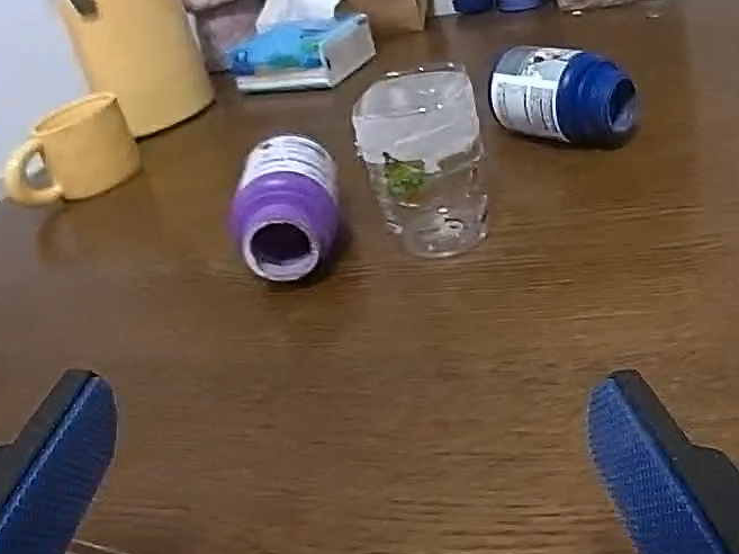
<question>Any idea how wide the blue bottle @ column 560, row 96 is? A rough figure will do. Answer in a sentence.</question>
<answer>To grasp the blue bottle @ column 560, row 96, the gripper must open about 63 millimeters.</answer>
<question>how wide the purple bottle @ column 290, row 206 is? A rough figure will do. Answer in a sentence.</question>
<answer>The purple bottle @ column 290, row 206 is approximately 63 millimeters in width.</answer>
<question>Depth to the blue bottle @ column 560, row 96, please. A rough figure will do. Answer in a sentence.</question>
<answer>Looking through the camera, the blue bottle @ column 560, row 96 is about 429 millimeters away.</answer>
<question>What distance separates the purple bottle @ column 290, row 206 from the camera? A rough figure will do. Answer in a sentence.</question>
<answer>Seen from the camera, the purple bottle @ column 290, row 206 lies at a depth of 380 millimeters.</answer>
